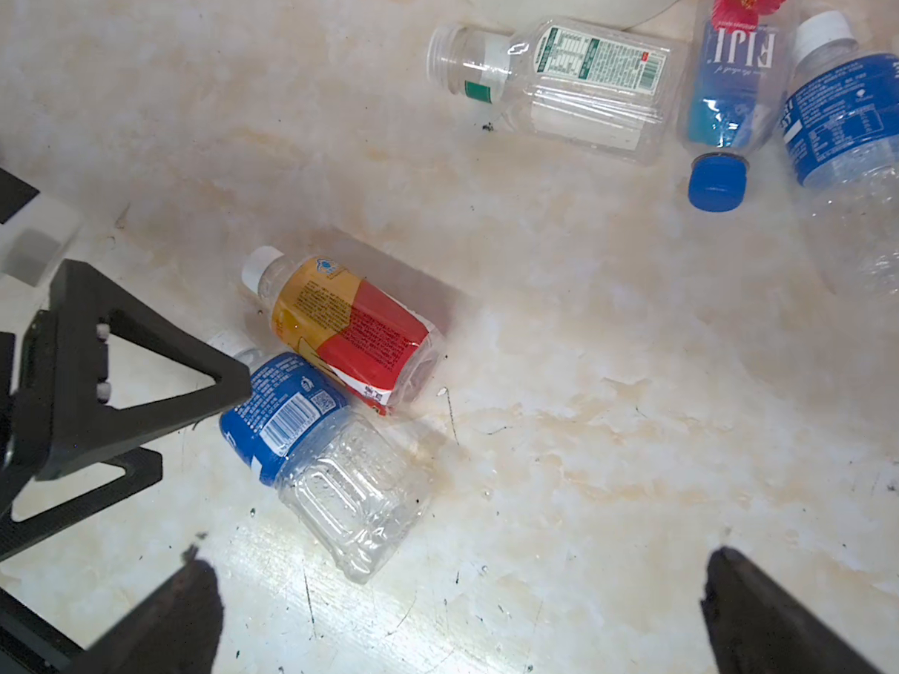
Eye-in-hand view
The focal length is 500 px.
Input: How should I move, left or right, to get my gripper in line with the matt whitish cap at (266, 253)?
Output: Left.
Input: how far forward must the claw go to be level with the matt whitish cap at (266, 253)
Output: 239 mm.
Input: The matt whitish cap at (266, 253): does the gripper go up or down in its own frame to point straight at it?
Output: Down.
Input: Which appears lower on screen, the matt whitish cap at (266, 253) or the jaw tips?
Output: The jaw tips.
